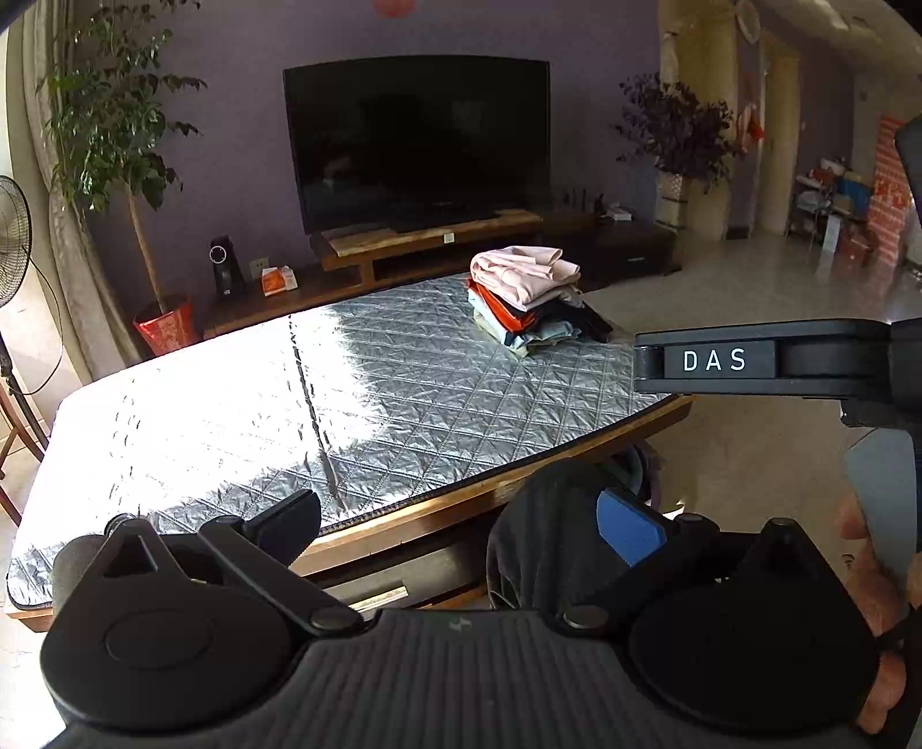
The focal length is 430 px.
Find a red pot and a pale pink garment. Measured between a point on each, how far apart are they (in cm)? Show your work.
Red pot: pixel (171, 331), depth ≈ 121.6 cm
Pale pink garment: pixel (517, 274), depth ≈ 72.7 cm
Difference in the image plane ≈ 107.7 cm
Depth difference = 121.6 − 72.7 = 48.9 cm
Distance = √(difference in the image plane² + depth difference²) = √(107.7² + 48.9²) = 118.3 cm
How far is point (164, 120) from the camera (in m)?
0.95
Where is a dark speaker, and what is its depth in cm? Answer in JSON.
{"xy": [229, 279], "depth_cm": 140.8}
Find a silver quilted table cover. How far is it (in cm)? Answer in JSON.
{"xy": [379, 401], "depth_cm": 69.4}
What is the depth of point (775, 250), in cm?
272.8
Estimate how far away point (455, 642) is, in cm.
5.6
